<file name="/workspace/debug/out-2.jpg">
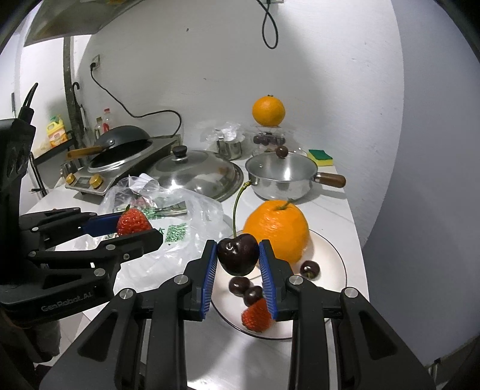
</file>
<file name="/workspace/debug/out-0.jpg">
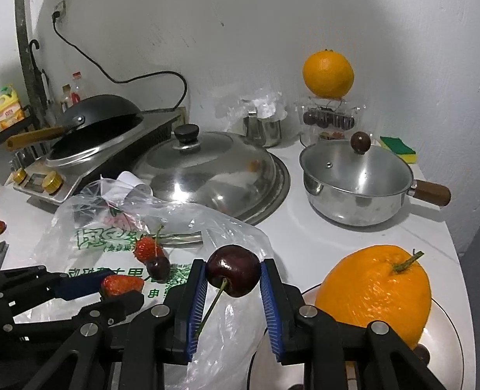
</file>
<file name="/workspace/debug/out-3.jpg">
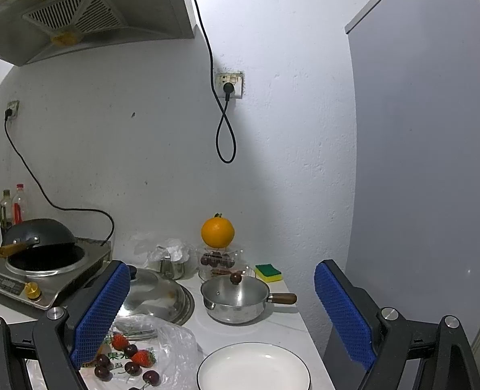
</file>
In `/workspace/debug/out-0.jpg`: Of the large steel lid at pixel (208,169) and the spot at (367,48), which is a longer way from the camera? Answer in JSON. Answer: {"value": "spot at (367,48)"}
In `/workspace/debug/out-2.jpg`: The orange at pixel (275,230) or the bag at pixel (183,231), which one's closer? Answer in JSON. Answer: {"value": "orange"}
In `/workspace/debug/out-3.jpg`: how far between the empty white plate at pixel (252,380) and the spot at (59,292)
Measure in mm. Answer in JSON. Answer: {"value_mm": 451}
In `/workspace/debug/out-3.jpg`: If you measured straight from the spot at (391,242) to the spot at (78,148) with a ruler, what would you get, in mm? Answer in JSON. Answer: {"value_mm": 1021}
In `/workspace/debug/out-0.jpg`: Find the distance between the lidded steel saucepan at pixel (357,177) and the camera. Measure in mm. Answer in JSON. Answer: {"value_mm": 322}
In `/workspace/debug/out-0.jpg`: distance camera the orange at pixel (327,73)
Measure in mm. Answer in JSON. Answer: {"value_mm": 345}
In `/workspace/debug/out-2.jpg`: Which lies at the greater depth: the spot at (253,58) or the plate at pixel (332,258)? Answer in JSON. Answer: {"value": "spot at (253,58)"}
